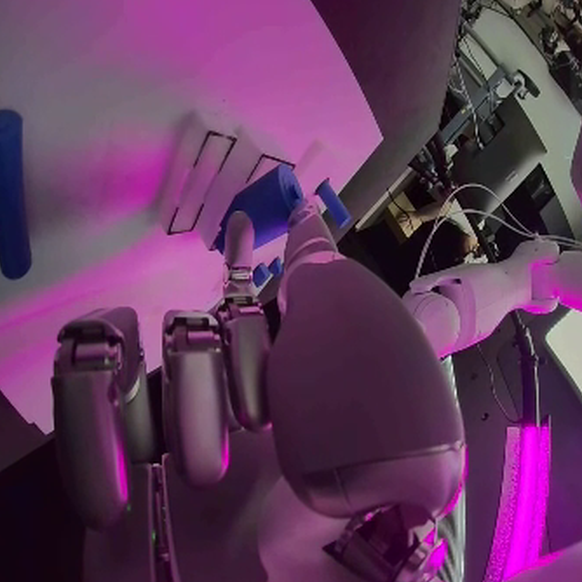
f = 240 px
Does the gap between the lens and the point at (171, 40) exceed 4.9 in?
no

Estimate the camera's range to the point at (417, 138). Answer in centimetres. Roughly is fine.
That's 43 cm.

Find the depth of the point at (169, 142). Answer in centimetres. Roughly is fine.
9 cm.

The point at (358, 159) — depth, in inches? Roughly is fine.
About 11 in.

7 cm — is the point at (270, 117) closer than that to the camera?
no

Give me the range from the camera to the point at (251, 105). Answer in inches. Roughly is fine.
Estimated at 4 in.

